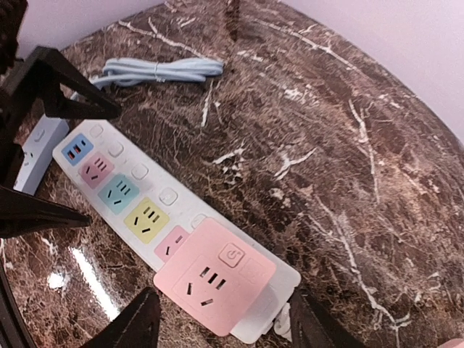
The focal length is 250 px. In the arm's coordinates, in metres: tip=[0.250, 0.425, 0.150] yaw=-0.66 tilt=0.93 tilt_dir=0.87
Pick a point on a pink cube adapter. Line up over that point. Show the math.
Pink cube adapter: at (214, 275)
Going straight down, the gripper lands at: (222, 298)
Offset right in the image ≈ -0.005 m
Offset up in the image ≈ 0.015 m
Image right, in the arm's axes = (cos(yaw), sin(yaw)) = (cos(-0.66), sin(-0.66)) = (0.790, -0.613)
Image up, in the arm's axes = (-sin(yaw), cos(yaw)) = (0.613, 0.790)
Move = offset right * image right + offset up * image up = -0.005 * (0.790, -0.613) + 0.015 * (0.613, 0.790) = (0.005, 0.015) m
Goal = tip + move = (0.250, 0.425) + (0.005, 0.015) = (0.255, 0.440) m
Length of the move = sqrt(0.005^2 + 0.015^2) = 0.016 m
Already lined up (within 0.02 m)? 0.016 < 0.02, so yes
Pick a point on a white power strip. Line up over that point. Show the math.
White power strip: at (119, 191)
Going straight down, the gripper lands at: (222, 298)
Offset right in the image ≈ -0.099 m
Offset up in the image ≈ 0.095 m
Image right, in the arm's axes = (cos(yaw), sin(yaw)) = (cos(-0.66), sin(-0.66)) = (0.790, -0.613)
Image up, in the arm's axes = (-sin(yaw), cos(yaw)) = (0.613, 0.790)
Move = offset right * image right + offset up * image up = -0.099 * (0.790, -0.613) + 0.095 * (0.613, 0.790) = (-0.020, 0.136) m
Goal = tip + move = (0.250, 0.425) + (-0.020, 0.136) = (0.230, 0.561) m
Length of the move = sqrt((-0.020)^2 + 0.136^2) = 0.137 m
Already lined up (within 0.02 m)? 0.137 >= 0.02, so no
